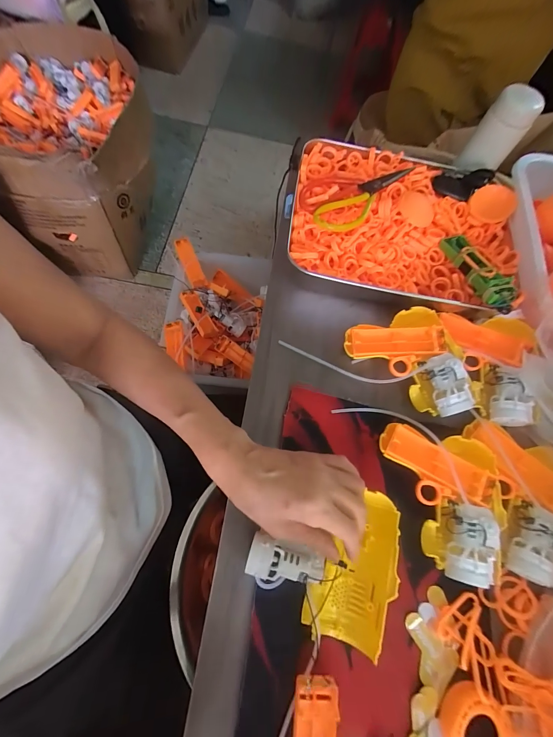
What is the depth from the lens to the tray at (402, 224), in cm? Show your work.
Edges: (293, 209), (515, 255)
True size parallel to the image plane: about 30.4 cm
Size in pixels = sqrt((515 - 293)^2 + (255 - 209)^2) = 227 px
Focal length: about 310 px
Depth = focal length * true size / size in pixels = 310 * 30.4 / 227 = 41.5 cm
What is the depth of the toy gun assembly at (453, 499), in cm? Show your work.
Edges: (409, 425), (482, 588)
True size parallel to the image plane: about 18.0 cm
Size in pixels = sqrt((482 - 409)^2 + (588 - 425)^2) = 179 px
Depth = focal length * true size / size in pixels = 310 * 18.0 / 179 = 31.2 cm
